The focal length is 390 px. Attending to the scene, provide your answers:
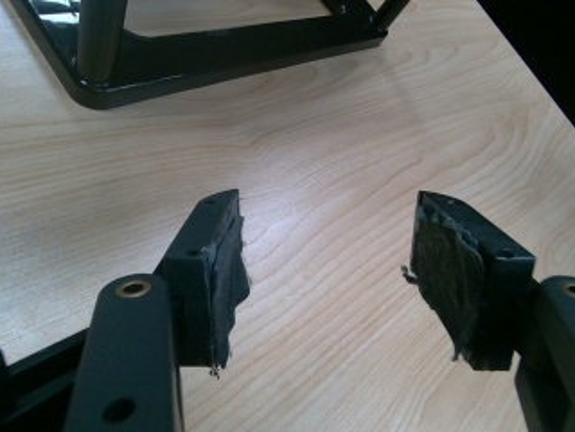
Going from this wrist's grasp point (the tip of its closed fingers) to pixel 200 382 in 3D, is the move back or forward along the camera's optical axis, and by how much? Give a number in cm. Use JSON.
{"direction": "forward", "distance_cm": 4.3}

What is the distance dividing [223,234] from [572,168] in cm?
48.8

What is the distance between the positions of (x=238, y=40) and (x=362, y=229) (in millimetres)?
139

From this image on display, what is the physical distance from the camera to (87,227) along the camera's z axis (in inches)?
6.31

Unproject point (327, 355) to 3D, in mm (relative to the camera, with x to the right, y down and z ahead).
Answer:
(20, 67, 188)

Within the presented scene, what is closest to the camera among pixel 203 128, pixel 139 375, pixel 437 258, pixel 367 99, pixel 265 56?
pixel 139 375

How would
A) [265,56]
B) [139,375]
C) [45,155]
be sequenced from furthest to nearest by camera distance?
[265,56] > [45,155] > [139,375]

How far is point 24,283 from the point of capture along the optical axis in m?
0.141

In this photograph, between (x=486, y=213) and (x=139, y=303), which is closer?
(x=139, y=303)

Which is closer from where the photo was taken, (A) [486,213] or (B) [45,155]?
(B) [45,155]

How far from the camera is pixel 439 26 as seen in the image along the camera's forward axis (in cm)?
43.0

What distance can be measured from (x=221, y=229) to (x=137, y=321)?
2.9 cm

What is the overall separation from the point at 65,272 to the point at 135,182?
0.165ft

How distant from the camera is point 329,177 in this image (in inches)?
9.50

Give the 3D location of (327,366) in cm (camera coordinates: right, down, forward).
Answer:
(1.9, 7.2, 18.5)

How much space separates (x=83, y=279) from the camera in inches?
5.95

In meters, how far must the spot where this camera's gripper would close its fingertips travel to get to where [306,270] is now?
0.093

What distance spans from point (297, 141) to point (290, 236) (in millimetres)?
67

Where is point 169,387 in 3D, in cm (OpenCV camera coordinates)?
(-1.5, 2.2, 5.0)

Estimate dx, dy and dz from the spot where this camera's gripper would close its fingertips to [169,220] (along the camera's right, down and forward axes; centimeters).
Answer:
(-6.5, -0.4, 6.7)

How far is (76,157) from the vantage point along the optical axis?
0.171 m

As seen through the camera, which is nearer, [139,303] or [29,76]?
[139,303]

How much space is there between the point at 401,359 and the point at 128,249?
5.87 inches

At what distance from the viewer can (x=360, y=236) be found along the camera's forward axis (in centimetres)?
23.2

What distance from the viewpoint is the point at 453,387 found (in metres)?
0.216

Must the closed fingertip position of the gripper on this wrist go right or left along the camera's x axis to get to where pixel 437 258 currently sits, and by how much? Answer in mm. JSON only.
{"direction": "right", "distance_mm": 26}

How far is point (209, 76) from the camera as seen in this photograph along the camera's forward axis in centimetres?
22.1
